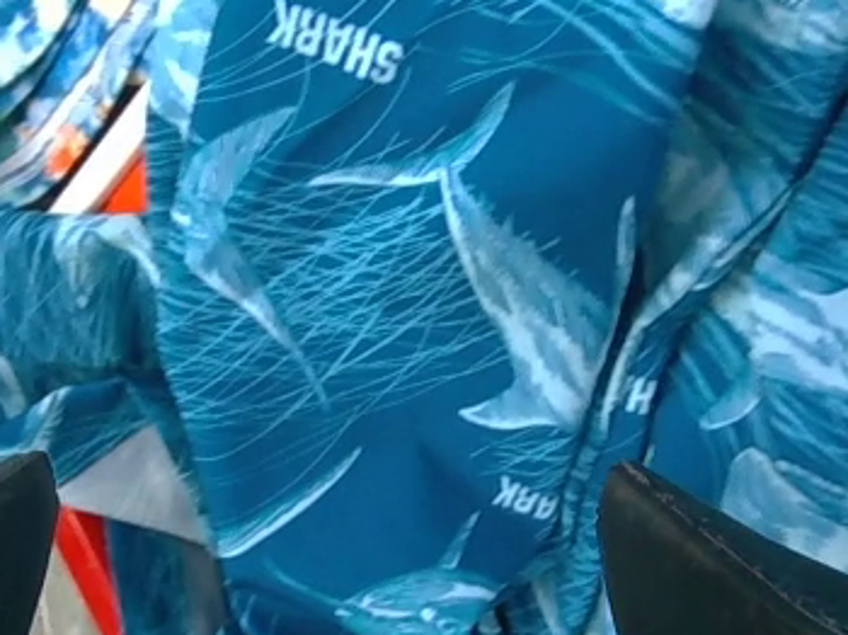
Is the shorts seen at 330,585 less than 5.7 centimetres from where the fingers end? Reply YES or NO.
NO
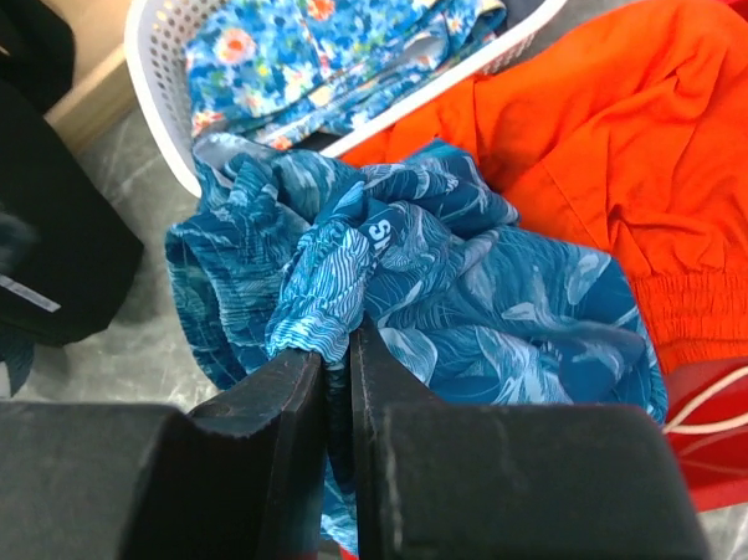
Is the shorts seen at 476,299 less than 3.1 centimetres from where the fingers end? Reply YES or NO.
NO
